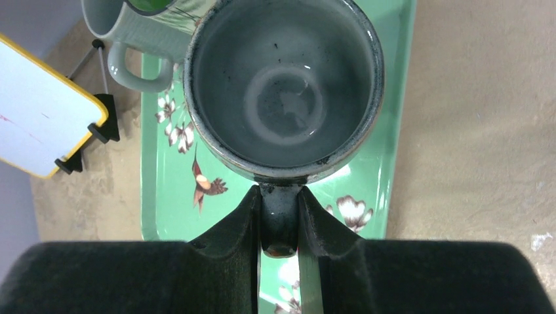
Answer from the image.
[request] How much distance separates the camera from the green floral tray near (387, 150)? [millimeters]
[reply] 209 millimeters
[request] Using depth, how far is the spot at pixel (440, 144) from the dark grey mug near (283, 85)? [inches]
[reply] 5.1 inches
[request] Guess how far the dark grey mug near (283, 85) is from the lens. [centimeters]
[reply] 12.6 centimeters
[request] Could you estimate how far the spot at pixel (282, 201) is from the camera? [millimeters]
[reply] 121 millimeters
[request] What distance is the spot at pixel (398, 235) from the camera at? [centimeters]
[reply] 21.4 centimeters
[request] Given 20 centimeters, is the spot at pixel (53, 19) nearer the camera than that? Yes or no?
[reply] no
